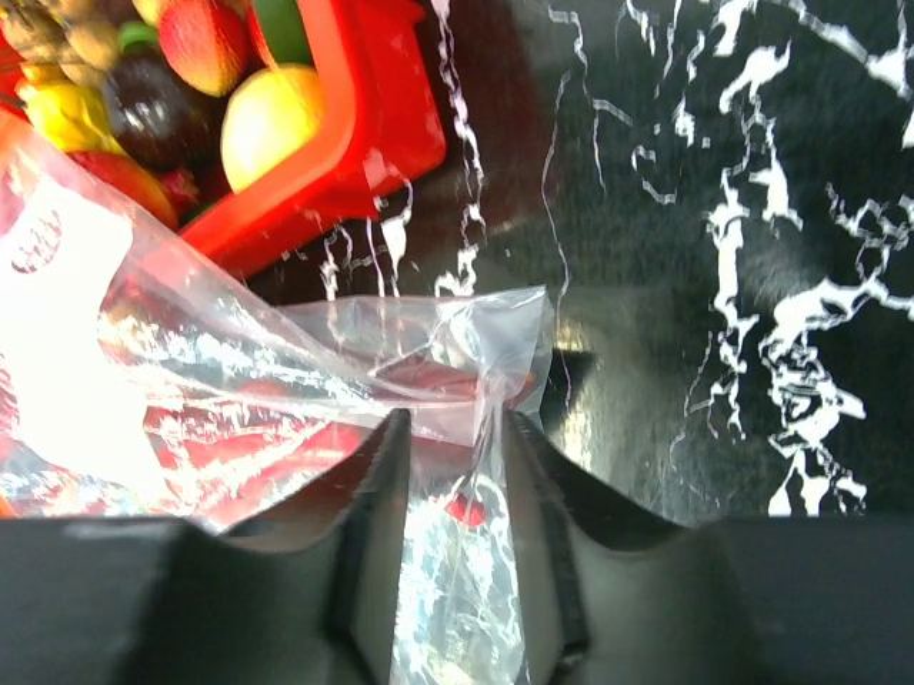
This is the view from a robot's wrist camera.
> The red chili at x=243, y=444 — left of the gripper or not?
Yes
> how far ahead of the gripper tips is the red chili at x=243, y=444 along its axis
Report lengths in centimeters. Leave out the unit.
3.2
